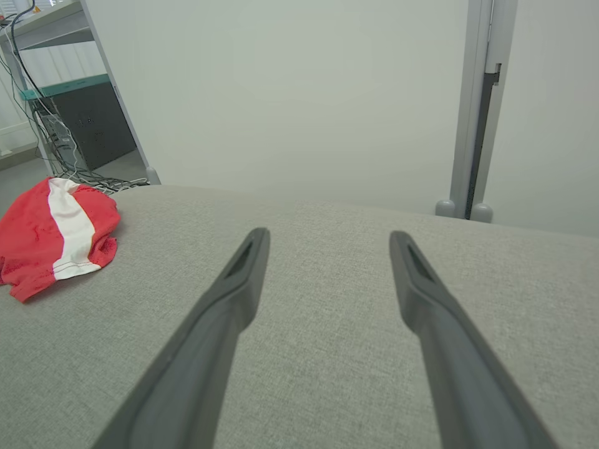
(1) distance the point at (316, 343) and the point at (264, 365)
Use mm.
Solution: 38
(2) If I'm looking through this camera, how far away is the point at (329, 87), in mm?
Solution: 616
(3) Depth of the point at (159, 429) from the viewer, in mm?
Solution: 54
